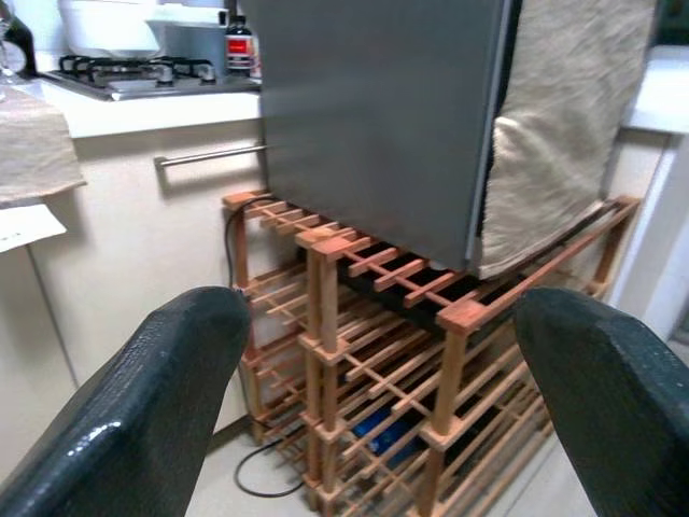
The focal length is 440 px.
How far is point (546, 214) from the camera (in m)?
0.525
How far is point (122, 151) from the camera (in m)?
0.591
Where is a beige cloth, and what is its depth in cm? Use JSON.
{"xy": [39, 166], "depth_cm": 49.9}
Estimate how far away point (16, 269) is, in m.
0.542
